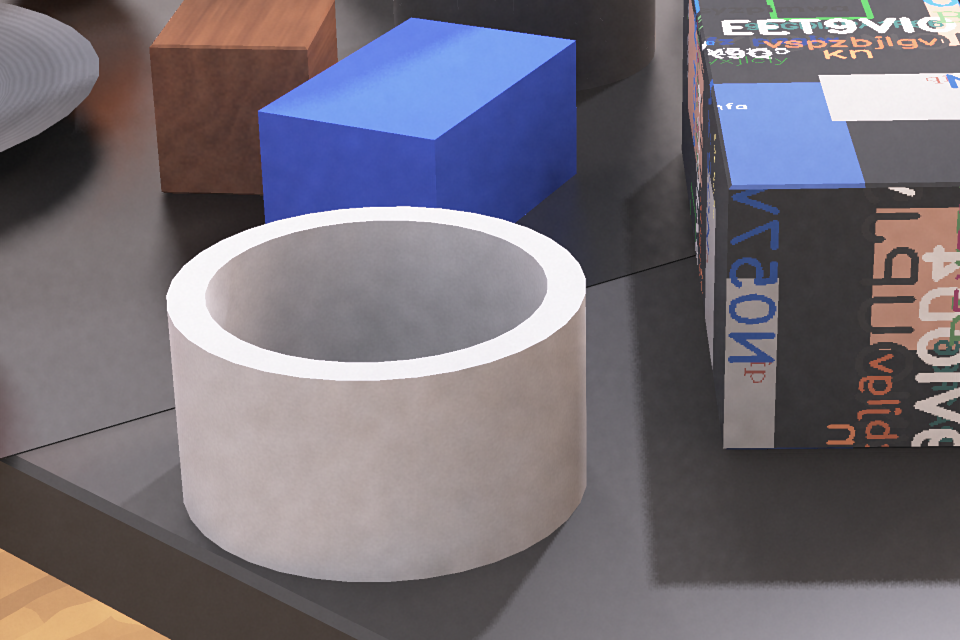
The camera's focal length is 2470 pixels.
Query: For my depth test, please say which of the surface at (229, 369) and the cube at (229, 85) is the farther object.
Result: the cube at (229, 85)
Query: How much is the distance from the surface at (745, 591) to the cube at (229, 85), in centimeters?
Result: 26.1 cm
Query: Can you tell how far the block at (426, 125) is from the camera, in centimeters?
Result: 65.5 cm
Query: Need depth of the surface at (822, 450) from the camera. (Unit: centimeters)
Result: 57.4 cm
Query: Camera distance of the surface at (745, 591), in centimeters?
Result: 51.8 cm
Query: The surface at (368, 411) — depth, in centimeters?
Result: 50.8 cm
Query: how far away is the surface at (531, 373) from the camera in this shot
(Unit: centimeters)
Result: 52.0 cm
